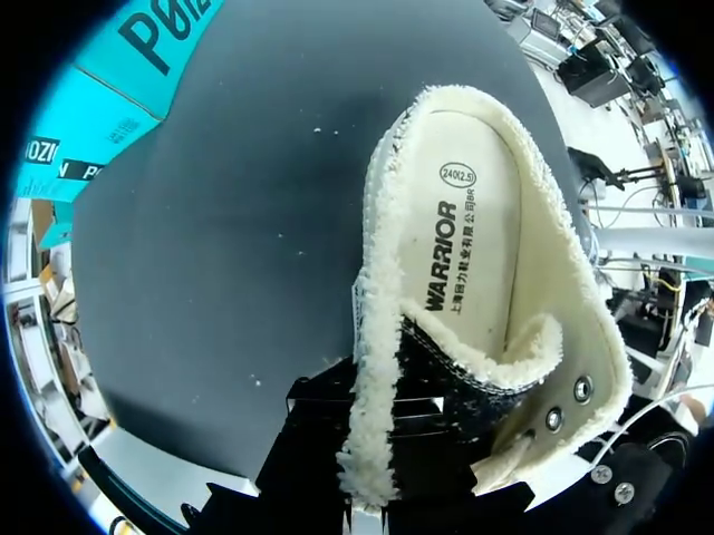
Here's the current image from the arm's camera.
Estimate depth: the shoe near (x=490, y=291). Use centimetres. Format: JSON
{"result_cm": 13.0}
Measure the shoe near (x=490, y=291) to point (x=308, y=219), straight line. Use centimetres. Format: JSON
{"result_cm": 12.5}
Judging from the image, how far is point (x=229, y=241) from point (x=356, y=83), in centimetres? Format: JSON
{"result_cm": 15.7}
